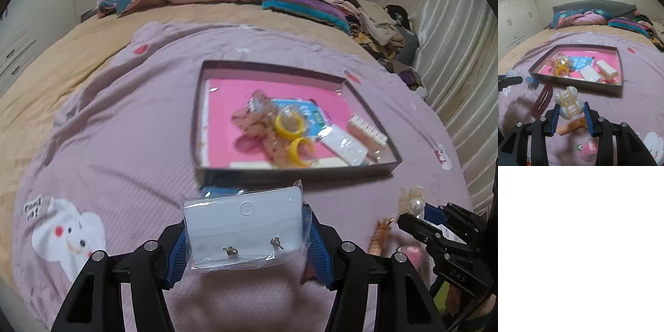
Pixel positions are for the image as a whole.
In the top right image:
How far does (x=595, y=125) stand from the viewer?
7.0 centimetres

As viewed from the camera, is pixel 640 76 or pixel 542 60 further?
pixel 542 60

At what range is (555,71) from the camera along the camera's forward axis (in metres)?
0.249

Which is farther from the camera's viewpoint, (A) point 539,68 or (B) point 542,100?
(A) point 539,68

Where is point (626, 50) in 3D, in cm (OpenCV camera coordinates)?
(24.7, -17.2, 35.3)

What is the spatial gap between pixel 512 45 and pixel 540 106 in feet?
7.711

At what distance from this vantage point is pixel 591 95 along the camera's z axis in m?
0.203

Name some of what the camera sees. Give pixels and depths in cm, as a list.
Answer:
- box [589, 85]: 19.4 cm
- maroon clip [542, 101]: 19.4 cm

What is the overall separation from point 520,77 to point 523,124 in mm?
136

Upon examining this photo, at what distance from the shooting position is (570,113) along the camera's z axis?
0.326 feet

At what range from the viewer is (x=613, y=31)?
0.685 meters

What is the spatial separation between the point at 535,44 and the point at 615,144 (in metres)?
0.912

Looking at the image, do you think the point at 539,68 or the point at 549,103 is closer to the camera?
the point at 549,103

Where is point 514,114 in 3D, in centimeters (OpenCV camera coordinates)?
(-20.0, 9.9, 16.9)

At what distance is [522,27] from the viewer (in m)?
1.418

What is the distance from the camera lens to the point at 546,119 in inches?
2.72

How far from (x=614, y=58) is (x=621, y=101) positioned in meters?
0.199

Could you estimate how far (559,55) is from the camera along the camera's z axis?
27.5cm
